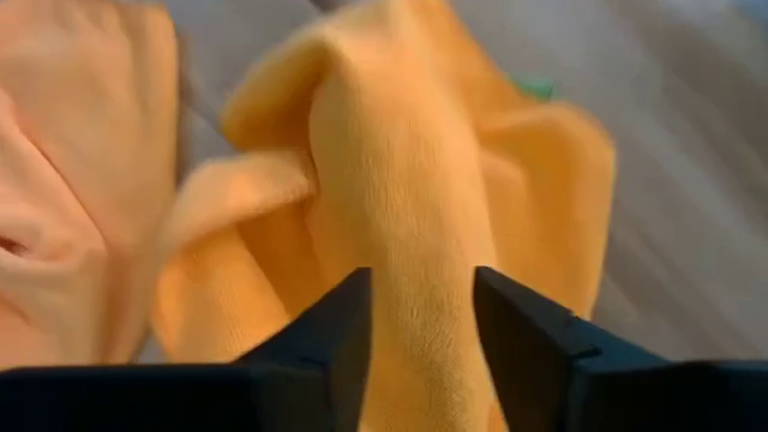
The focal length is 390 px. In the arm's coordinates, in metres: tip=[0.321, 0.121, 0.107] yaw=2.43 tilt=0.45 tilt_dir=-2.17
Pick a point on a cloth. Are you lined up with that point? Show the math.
Cloth: at (409, 173)
Where the gripper would land: (423, 273)
Offset right in the image ≈ -0.005 m
Offset up in the image ≈ 0.039 m
Image right, in the arm's axes = (cos(yaw), sin(yaw)) = (cos(2.43), sin(2.43)) = (-0.757, 0.653)
Image up, in the arm's axes = (-sin(yaw), cos(yaw)) = (-0.653, -0.757)
Move = offset right × image right + offset up × image up = -0.005 × (-0.757, 0.653) + 0.039 × (-0.653, -0.757) = (-0.022, -0.033) m
Goal = tip + move = (0.321, 0.121) + (-0.022, -0.033) = (0.299, 0.088) m
Distance to move = √((-0.022)² + (-0.033)²) = 0.040 m
Lined up (within 0.02 m)? 0.040 ≥ 0.02, so no
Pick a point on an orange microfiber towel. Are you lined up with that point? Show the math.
Orange microfiber towel: at (89, 97)
Where the gripper would land: (423, 273)
Offset right in the image ≈ -0.191 m
Offset up in the image ≈ 0.096 m
Image right, in the arm's axes = (cos(yaw), sin(yaw)) = (cos(2.43), sin(2.43)) = (-0.757, 0.653)
Image up, in the arm's axes = (-sin(yaw), cos(yaw)) = (-0.653, -0.757)
Move = offset right × image right + offset up × image up = -0.191 × (-0.757, 0.653) + 0.096 × (-0.653, -0.757) = (0.082, -0.197) m
Goal = tip + move = (0.321, 0.121) + (0.082, -0.197) = (0.403, -0.076) m
Distance to move = √(0.082² + (-0.197)²) = 0.213 m
Lined up (within 0.02 m)? 0.213 ≥ 0.02, so no
